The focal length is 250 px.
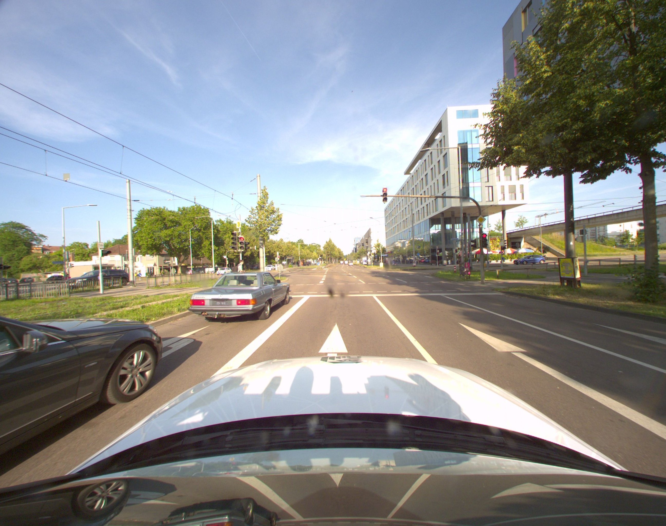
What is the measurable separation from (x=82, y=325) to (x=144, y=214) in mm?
59427

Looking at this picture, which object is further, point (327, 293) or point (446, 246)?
point (446, 246)

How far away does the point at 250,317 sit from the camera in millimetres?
6356

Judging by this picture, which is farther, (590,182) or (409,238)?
(409,238)

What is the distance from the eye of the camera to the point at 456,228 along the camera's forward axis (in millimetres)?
56807

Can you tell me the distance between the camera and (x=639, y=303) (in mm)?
7329

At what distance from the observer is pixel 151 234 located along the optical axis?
1952 inches

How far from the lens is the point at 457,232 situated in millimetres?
56871

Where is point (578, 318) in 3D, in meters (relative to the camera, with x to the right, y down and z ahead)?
(6.17, 1.44, 6.39)

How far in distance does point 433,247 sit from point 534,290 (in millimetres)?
48682

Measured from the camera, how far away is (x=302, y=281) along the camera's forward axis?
2001 centimetres

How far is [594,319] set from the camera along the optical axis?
622 centimetres

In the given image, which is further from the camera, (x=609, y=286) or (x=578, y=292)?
(x=609, y=286)

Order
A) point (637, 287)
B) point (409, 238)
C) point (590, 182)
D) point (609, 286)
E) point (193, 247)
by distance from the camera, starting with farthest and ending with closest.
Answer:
point (193, 247) → point (409, 238) → point (609, 286) → point (590, 182) → point (637, 287)

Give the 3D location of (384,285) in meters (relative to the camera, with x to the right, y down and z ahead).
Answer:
(2.95, 1.46, 15.61)

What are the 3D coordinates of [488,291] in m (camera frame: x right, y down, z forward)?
(7.29, 1.42, 12.08)

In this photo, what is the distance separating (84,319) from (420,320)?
244 inches

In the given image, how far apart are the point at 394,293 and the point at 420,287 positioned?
3087mm

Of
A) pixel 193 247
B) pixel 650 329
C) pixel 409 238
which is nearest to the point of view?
pixel 650 329

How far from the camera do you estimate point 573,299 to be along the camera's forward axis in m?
8.57

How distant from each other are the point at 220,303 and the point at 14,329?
4.23 metres

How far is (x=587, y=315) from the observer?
21.8ft

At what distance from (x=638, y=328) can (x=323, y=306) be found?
25.3 ft
